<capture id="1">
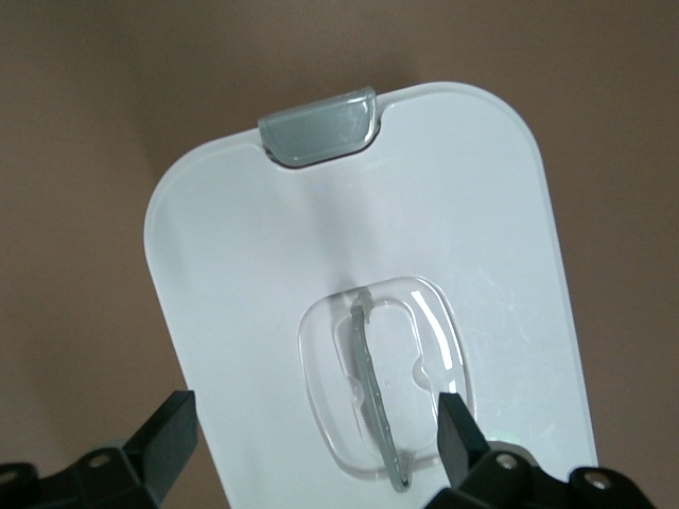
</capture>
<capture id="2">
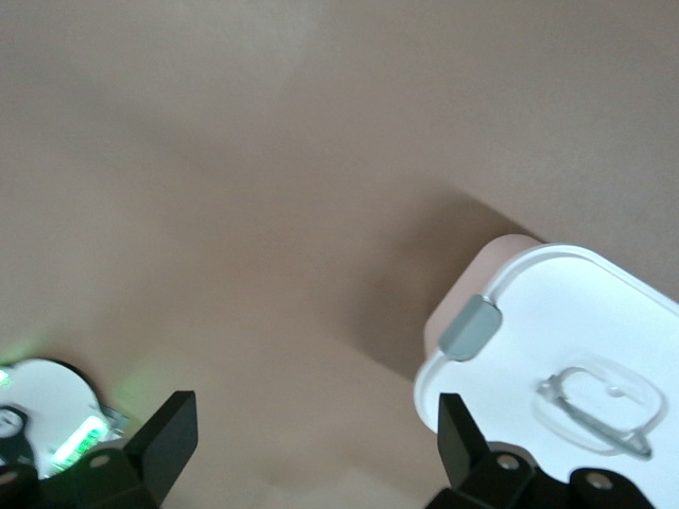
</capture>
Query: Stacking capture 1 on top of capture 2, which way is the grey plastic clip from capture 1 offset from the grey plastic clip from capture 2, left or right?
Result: left
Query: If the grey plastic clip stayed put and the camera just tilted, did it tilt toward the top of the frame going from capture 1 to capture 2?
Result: yes
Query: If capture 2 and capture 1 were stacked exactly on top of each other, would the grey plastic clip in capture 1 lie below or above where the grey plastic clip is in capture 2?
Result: above
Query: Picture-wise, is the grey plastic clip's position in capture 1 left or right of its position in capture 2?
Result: left
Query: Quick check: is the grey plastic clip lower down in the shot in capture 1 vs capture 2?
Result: no
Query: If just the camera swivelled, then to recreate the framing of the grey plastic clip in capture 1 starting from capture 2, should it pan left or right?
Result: right
